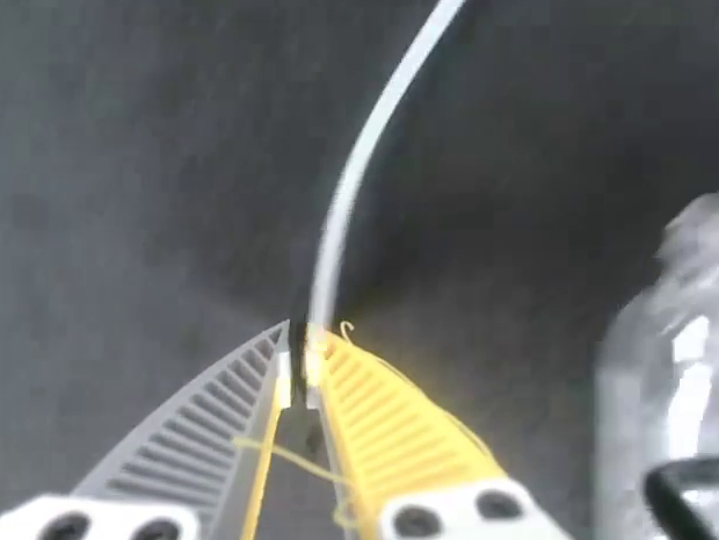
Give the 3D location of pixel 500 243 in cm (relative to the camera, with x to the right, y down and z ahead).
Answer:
(3.0, -0.6, 11.4)

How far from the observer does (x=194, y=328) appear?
12.6 centimetres

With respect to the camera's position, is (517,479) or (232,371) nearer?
(232,371)

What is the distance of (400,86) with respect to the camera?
10.1 centimetres

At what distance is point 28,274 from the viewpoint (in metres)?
0.12

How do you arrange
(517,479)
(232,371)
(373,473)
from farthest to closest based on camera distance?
1. (517,479)
2. (232,371)
3. (373,473)

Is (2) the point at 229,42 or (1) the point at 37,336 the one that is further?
(1) the point at 37,336

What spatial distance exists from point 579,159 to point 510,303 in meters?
0.03

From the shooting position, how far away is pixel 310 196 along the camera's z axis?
0.11 m

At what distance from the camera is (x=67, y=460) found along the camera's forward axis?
14.6 centimetres

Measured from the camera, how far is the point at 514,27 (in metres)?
0.10

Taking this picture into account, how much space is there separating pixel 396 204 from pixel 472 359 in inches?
1.69

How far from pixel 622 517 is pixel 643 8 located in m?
0.12

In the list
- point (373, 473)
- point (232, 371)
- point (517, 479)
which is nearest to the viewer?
point (373, 473)

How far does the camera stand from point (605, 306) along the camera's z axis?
0.390ft

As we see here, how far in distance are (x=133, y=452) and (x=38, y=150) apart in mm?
67

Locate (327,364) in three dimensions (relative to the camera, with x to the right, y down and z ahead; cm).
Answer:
(-0.7, 2.0, 11.4)

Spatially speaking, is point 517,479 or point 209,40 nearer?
point 209,40

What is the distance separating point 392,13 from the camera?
0.315 feet

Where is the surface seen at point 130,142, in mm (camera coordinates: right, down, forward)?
(-47, -26, 108)

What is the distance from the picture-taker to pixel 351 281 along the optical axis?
0.12 metres

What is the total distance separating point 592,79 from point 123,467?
0.11 metres

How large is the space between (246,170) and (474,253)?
5.2 centimetres
